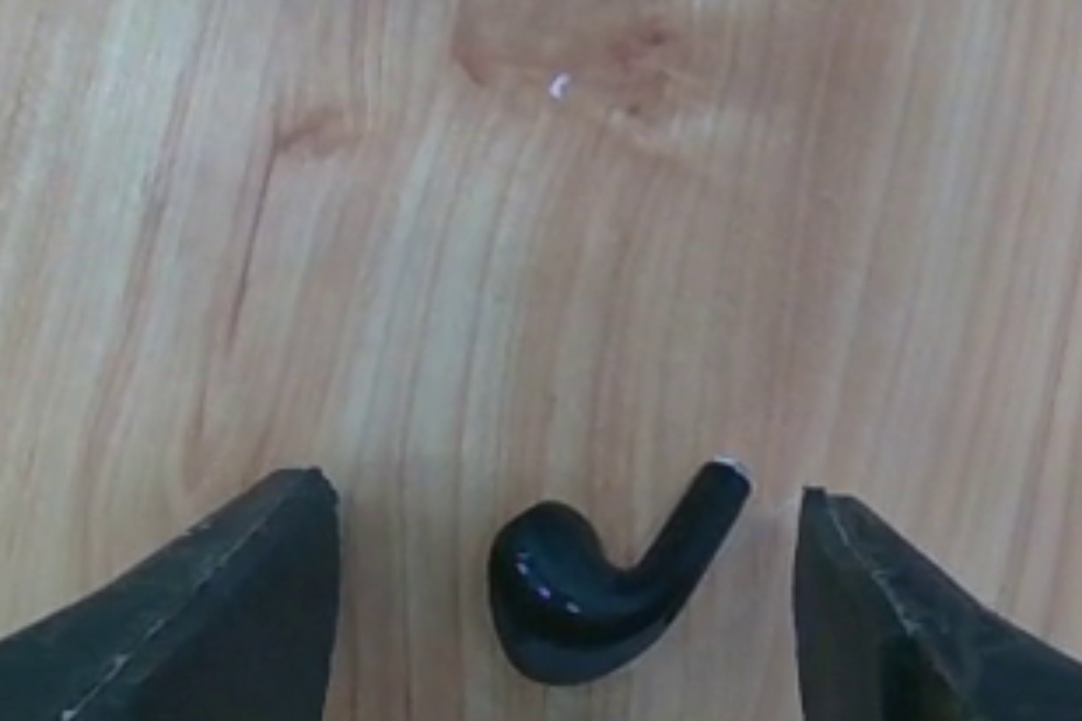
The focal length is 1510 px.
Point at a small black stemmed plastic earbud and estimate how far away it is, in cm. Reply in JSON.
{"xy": [586, 610], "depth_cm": 15.6}
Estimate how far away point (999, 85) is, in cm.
17.7
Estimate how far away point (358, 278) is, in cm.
15.5
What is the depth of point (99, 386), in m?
0.148
